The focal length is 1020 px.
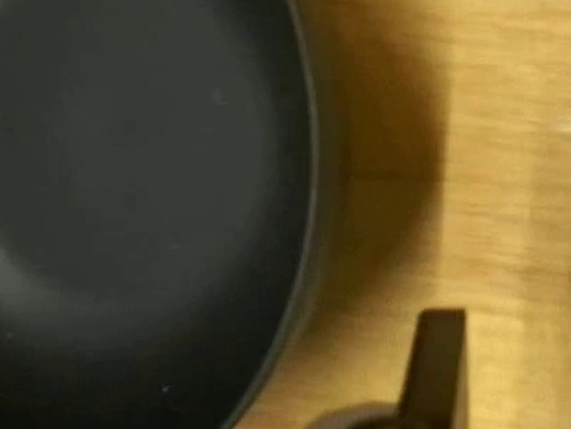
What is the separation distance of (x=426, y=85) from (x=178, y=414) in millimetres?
100

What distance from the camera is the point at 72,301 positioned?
0.982ft

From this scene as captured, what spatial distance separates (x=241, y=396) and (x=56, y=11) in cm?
13.0

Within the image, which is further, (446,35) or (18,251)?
(18,251)

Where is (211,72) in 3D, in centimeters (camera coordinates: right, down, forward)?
(-1.8, -3.6, 27.7)

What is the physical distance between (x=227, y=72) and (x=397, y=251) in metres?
0.063

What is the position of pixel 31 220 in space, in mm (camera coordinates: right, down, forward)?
(-67, 2, 303)

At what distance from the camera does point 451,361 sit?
138 mm

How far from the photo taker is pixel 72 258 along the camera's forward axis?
29.9 centimetres

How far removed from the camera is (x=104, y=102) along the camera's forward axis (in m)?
0.291

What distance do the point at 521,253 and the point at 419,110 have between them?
45 mm

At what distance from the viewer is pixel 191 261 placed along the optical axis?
0.284 meters

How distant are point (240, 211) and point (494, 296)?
0.070 metres

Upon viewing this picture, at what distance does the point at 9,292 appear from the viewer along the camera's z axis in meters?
0.305

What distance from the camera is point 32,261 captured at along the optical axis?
304 mm

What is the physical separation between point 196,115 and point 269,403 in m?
0.079

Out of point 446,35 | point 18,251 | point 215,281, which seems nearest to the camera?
point 446,35

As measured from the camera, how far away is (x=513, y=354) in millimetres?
253

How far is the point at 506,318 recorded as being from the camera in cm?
25.3

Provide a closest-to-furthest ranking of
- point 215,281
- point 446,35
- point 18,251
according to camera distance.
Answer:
point 446,35 < point 215,281 < point 18,251

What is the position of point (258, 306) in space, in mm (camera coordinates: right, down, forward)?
(-6, 23, 258)

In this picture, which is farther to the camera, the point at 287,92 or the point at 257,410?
the point at 257,410

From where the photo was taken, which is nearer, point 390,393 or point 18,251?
point 390,393
